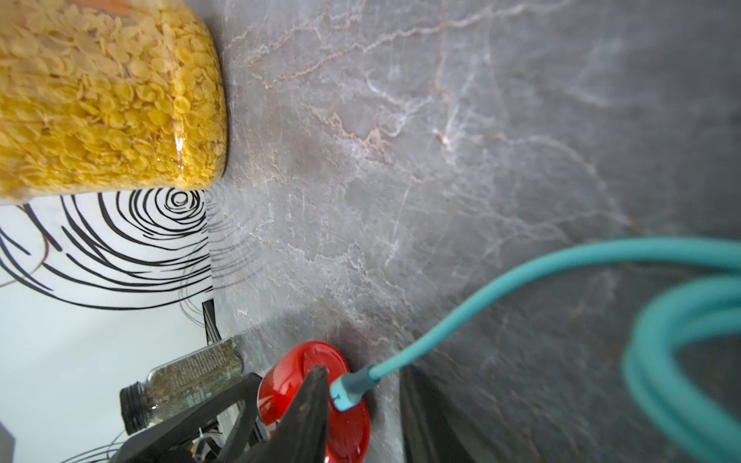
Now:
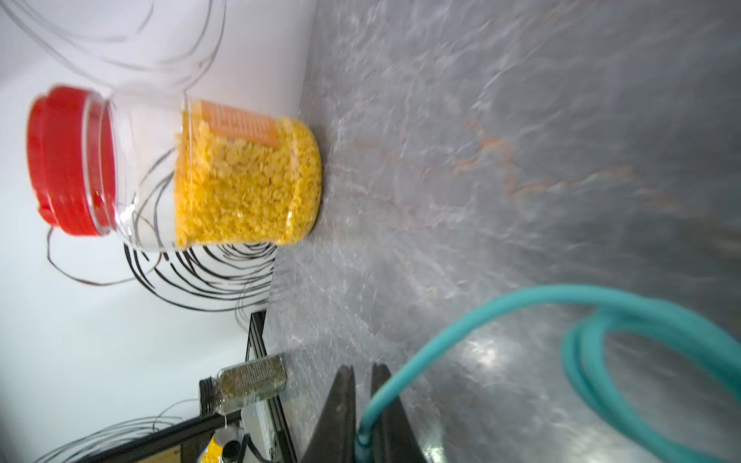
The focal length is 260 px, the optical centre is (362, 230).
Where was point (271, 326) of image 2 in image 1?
[220, 308]
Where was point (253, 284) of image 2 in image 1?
[195, 268]
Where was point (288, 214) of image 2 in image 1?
[175, 128]
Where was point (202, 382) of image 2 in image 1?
[123, 391]
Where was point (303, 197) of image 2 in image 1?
[192, 98]
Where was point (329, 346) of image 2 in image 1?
[271, 305]
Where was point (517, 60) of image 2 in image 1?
out of view
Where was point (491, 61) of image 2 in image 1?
out of view
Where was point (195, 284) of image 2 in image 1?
[113, 277]
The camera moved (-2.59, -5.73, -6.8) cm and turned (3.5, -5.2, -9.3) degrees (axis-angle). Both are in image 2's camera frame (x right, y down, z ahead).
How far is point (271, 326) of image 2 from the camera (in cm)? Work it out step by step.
In image 1: (220, 308)
Lens distortion: small
Without the rotation = (220, 308) rotated by (-3.5, 5.2, 9.3) degrees = (236, 300)
Shift in x = 236 - 271 = -35 px
Pixels from centre = 236 - 362 = -126 px
Depth = (focal length * move right - pixels from centre * move ahead) / shift = (260 * (-2.59) - (-126) * (-6.8)) / (-35) = (-673.4 - 856.8) / (-35) = -1530.2 / (-35) = 43.7 cm
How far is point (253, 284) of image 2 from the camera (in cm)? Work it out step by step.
In image 1: (195, 268)
Lens distortion: small
Without the rotation = (195, 268) rotated by (-3.5, 5.2, 9.3) degrees = (221, 257)
Shift in x = 221 - 253 = -32 px
Pixels from centre = 221 - 362 = -141 px
Depth = (focal length * move right - pixels from centre * move ahead) / shift = (260 * (-2.59) - (-141) * (-6.8)) / (-32) = (-673.4 - 958.8) / (-32) = -1632.2 / (-32) = 51.0 cm
